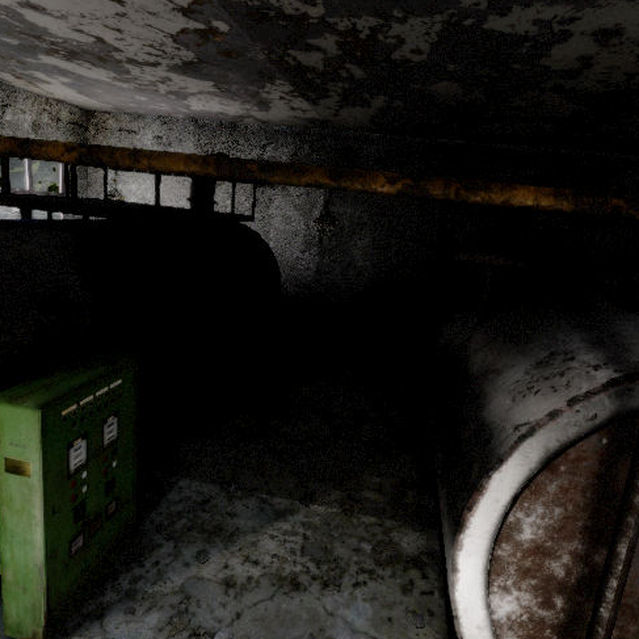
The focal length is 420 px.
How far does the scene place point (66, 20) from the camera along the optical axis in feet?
22.4

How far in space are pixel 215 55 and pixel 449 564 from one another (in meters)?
8.61

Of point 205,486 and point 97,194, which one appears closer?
point 205,486

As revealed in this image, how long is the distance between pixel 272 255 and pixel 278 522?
755cm

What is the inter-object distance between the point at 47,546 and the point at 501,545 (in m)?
3.94

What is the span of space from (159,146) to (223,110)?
3703mm

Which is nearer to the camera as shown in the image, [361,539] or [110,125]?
[361,539]

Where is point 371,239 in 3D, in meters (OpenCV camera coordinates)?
(1.84, -2.81, 14.16)

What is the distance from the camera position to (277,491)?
672 centimetres

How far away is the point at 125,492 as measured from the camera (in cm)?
519

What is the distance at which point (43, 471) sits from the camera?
12.8 ft

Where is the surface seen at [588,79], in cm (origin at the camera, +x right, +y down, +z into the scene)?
(452, -404, 651)

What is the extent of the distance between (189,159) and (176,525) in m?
5.15

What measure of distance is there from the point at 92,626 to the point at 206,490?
86.7 inches

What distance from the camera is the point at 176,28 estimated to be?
6.56 m

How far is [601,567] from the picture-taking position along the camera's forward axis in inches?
117

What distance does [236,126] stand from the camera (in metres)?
14.2

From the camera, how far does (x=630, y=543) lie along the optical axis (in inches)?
93.7

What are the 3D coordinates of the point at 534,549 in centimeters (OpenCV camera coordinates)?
(154, 162, 303)

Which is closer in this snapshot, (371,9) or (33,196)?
(371,9)

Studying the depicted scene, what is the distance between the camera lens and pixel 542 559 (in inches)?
120

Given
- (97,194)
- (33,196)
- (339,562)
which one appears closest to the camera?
(339,562)

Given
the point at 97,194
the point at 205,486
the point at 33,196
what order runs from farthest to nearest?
the point at 97,194, the point at 33,196, the point at 205,486
